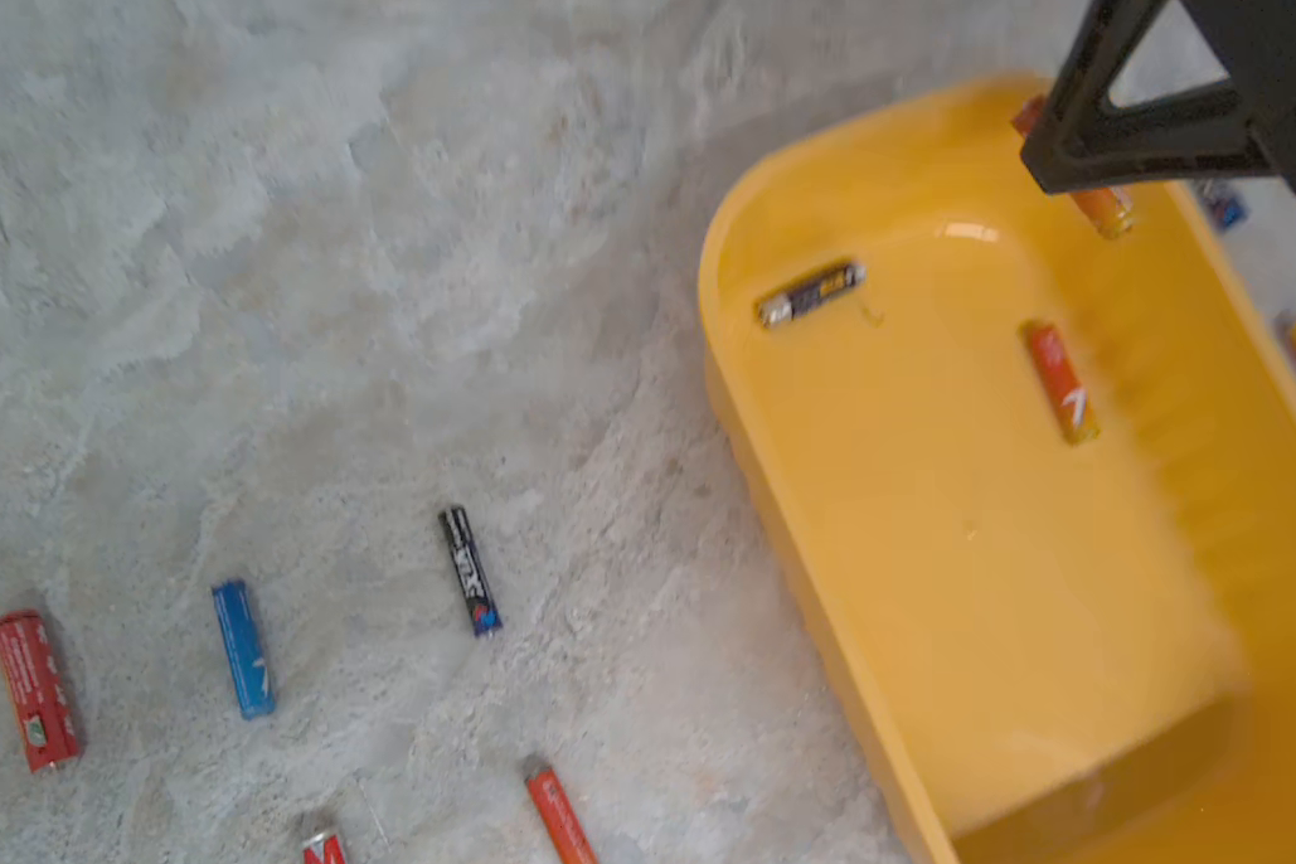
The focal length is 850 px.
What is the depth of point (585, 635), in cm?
28.4
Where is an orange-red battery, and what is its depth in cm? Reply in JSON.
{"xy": [543, 782], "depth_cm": 26.5}
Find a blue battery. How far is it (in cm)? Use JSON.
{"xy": [232, 603], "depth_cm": 26.7}
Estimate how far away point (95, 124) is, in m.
0.305
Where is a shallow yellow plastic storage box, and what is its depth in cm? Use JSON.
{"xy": [1122, 635], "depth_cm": 29.7}
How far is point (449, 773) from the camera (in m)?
0.271
